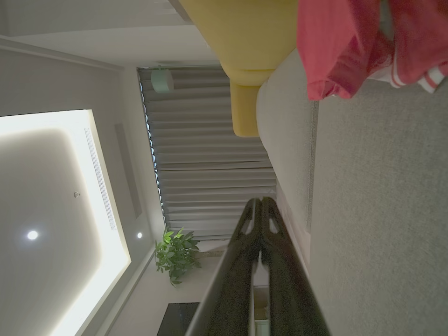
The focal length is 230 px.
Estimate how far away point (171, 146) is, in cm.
280.0
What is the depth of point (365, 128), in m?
0.368
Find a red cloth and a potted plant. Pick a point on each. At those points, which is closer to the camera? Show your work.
Red cloth: at (346, 50), depth ≈ 21.5 cm
Potted plant: at (176, 248), depth ≈ 298.9 cm
Compare the depths: 21.5 < 298.9
Closer to the camera: red cloth
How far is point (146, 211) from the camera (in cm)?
308.1
